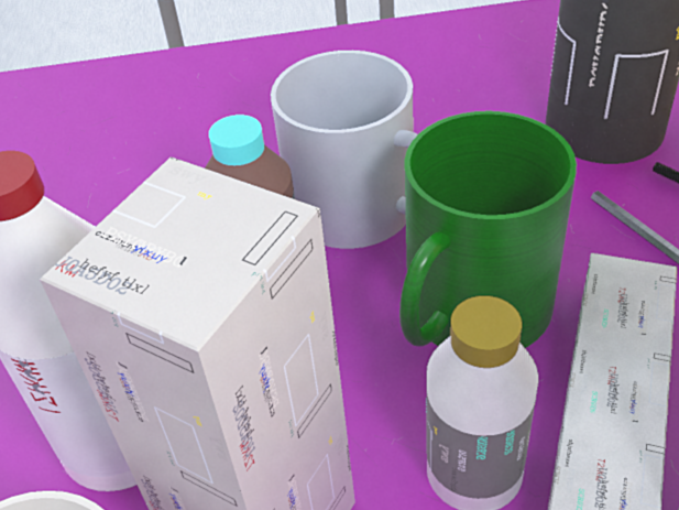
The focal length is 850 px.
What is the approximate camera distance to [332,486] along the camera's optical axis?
404 mm

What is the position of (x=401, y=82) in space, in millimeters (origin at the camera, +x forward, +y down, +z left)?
(555, -113, -40)

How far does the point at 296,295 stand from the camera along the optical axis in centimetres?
30.3

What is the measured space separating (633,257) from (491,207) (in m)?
0.102

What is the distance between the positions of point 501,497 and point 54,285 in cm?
25.6

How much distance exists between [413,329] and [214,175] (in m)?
0.180

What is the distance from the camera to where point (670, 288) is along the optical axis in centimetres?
48.5

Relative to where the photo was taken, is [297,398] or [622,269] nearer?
[297,398]

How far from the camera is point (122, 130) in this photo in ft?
2.268

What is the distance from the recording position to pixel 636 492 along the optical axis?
399mm

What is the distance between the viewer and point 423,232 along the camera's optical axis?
1.503 feet

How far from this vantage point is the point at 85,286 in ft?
0.908

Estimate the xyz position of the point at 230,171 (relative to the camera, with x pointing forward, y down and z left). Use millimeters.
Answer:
(486, -48, 62)

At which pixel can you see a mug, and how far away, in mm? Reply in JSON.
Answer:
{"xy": [347, 159], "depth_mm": 522}

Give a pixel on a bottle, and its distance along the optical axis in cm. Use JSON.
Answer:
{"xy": [480, 408], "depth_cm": 37.4}

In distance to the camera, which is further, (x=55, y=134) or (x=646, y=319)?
(x=55, y=134)

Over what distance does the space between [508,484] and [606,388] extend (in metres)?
0.073

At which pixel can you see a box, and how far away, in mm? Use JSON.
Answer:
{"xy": [214, 355], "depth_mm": 264}

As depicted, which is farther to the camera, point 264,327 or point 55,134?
point 55,134

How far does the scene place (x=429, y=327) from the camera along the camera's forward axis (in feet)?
1.586
